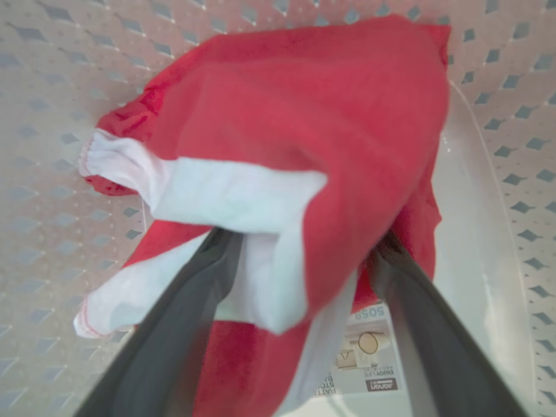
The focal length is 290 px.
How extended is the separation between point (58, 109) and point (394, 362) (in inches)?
7.85

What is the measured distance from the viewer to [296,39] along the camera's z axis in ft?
0.37

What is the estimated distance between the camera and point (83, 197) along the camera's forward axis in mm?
122

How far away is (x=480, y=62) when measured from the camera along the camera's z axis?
0.373 feet

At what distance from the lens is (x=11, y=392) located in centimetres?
9.3

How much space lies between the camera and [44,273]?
4.21 inches

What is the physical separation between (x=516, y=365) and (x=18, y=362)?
0.22 metres

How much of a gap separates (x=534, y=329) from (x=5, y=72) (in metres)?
0.24

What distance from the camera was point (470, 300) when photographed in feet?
0.48

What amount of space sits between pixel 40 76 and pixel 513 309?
0.23 metres

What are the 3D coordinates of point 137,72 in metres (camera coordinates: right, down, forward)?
(-0.056, -0.054, 0.113)

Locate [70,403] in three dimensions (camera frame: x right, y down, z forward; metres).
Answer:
(-0.079, 0.075, 0.109)

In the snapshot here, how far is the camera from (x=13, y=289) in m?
0.10

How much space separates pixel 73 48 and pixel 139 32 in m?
0.02

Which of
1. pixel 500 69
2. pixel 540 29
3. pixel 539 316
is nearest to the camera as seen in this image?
pixel 540 29

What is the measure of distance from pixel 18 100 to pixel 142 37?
0.04 metres

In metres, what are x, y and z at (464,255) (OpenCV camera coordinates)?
(0.100, 0.025, 0.145)

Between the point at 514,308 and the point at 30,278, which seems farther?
the point at 514,308

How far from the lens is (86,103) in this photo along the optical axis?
4.27 inches

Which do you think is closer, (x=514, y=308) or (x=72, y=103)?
(x=72, y=103)

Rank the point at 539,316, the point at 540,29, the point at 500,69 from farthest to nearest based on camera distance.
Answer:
the point at 539,316, the point at 500,69, the point at 540,29

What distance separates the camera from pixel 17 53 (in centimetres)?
8.2

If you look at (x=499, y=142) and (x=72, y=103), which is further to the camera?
(x=499, y=142)
